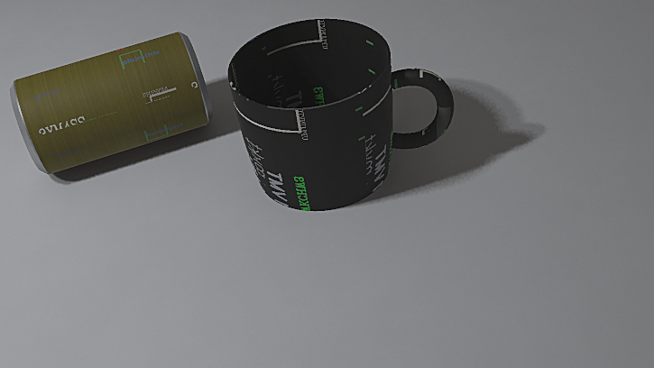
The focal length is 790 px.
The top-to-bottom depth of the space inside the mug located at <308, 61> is 76 mm.
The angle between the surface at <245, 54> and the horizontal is 90°.
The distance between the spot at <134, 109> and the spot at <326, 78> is 126 mm.
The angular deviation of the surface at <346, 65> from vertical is 2°.
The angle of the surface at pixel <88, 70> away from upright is 80°.
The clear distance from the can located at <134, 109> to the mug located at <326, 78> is 37 mm.
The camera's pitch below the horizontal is 41°.
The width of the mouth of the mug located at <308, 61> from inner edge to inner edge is 92 mm.
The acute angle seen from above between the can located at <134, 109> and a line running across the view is 21°.
